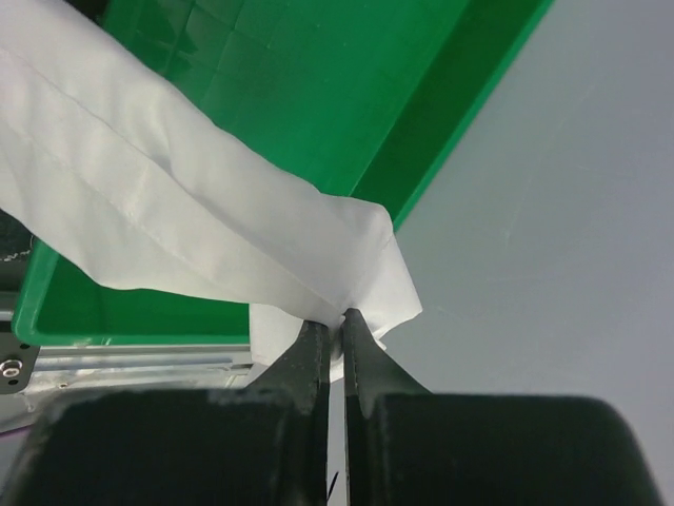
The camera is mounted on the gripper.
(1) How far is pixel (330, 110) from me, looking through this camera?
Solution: About 32.2 centimetres.
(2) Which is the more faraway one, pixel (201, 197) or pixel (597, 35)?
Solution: Pixel (597, 35) is further.
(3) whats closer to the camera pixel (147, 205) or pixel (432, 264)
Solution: The nearer one is pixel (147, 205).
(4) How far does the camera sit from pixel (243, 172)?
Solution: Close to 13.3 centimetres.
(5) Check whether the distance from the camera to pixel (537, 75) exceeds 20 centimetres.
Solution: Yes.
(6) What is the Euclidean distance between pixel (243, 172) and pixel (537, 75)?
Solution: The distance is about 25.3 centimetres.
